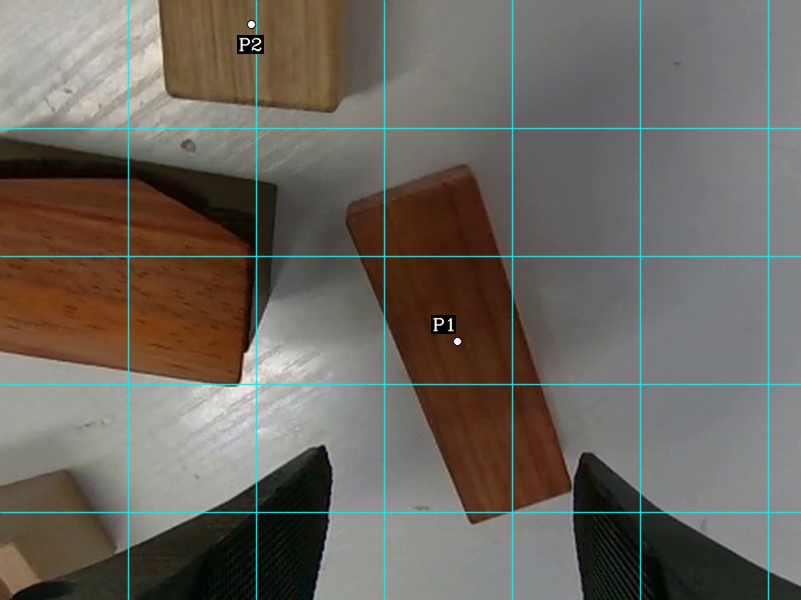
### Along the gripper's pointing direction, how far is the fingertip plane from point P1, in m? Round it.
0.03 meters.

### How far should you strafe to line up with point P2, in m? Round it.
0.03 meters to the left.

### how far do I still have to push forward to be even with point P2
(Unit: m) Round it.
0.04 meters.

